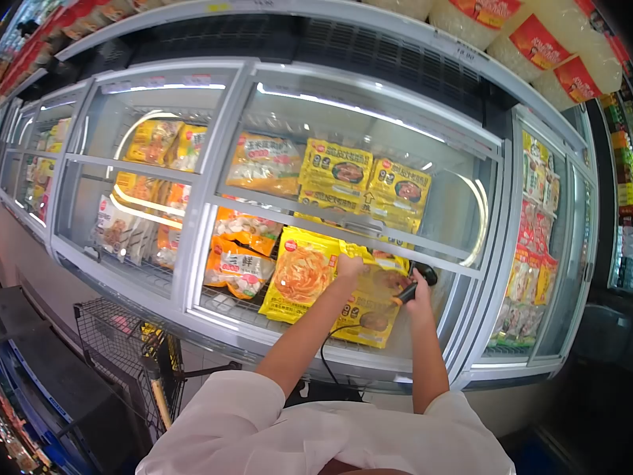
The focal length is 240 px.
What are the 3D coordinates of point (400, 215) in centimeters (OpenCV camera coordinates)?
(28.9, -7.5, 80.3)

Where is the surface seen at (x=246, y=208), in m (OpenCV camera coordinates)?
(-0.148, -0.062, 0.497)

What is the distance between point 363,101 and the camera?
521 mm

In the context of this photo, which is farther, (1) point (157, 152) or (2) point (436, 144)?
(1) point (157, 152)

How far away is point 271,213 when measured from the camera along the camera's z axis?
1.634ft

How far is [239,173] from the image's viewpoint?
33.62 inches

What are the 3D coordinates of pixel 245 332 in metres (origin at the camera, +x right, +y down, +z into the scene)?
(-0.164, 0.221, 0.515)

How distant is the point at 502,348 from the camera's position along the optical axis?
1.945 feet

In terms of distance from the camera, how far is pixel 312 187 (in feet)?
2.59

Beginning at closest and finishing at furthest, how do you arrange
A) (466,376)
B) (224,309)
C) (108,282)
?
1. (108,282)
2. (466,376)
3. (224,309)

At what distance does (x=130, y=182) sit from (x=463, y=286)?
126.5cm

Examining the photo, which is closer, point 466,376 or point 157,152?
point 466,376

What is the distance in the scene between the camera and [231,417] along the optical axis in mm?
201

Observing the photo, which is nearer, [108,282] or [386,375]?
[108,282]

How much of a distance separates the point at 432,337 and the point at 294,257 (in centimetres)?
46.5

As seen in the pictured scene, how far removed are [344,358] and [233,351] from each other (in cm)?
31.9

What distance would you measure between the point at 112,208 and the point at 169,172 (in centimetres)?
52.0

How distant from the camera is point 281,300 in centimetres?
73.2

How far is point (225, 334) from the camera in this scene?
20.03 inches

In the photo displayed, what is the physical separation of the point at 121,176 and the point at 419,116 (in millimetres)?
1147

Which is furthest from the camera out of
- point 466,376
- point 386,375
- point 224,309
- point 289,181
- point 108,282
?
point 289,181

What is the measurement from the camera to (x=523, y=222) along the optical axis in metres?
0.87

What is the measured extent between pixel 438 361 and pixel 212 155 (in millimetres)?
678
